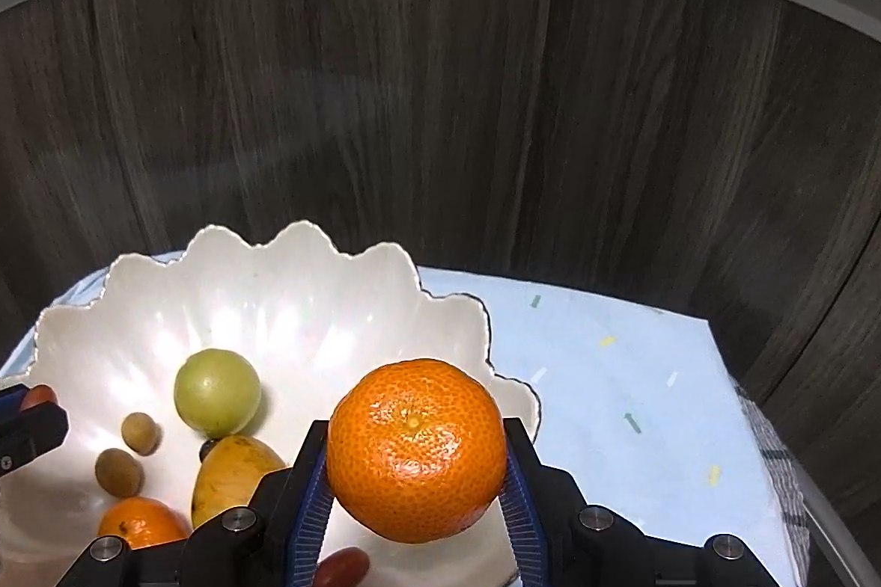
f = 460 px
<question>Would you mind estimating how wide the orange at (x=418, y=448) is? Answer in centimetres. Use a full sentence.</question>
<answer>To fit around the orange at (x=418, y=448), the fingers should spread 4 centimetres.</answer>
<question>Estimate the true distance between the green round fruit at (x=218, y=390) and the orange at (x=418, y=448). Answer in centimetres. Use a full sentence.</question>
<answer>A straight line from the green round fruit at (x=218, y=390) to the orange at (x=418, y=448) would be 16 centimetres long.</answer>
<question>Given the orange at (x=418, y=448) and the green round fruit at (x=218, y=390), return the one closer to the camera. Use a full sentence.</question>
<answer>Comparing the orange at (x=418, y=448) and the green round fruit at (x=218, y=390), the smaller distance from the camera belongs to the orange.</answer>
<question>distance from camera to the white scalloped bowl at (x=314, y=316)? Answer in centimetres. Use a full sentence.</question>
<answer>The white scalloped bowl at (x=314, y=316) has a depth from the camera of 28 centimetres.</answer>
